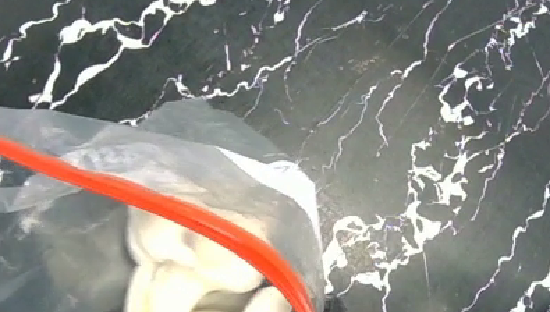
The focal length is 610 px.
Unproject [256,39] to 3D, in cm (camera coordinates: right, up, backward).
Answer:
(-1.1, 7.6, -41.8)

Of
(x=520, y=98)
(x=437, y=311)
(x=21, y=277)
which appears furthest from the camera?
(x=520, y=98)

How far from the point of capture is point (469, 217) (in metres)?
0.410

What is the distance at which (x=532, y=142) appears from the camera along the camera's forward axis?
0.423 meters

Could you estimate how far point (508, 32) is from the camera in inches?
17.11

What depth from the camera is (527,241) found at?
41.0 cm

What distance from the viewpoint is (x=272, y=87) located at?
414 mm

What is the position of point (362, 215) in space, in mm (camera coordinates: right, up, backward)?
(60, -40, -404)

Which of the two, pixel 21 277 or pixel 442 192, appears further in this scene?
pixel 442 192

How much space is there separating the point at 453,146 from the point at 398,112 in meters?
0.045

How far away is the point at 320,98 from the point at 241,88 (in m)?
0.053

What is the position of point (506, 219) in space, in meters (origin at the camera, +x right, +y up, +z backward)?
(0.164, -0.044, -0.412)

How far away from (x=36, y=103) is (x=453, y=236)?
0.286 metres

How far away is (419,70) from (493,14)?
0.071m

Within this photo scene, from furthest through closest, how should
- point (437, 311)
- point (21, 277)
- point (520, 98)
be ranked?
point (520, 98), point (437, 311), point (21, 277)

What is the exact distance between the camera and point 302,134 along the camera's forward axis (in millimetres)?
410

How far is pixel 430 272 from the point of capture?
40.2 cm

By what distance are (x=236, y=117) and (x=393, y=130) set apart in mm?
107

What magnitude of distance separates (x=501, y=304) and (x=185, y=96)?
258mm

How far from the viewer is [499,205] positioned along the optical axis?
41.3 centimetres

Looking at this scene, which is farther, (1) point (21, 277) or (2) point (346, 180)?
(2) point (346, 180)

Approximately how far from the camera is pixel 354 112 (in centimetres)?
41.6
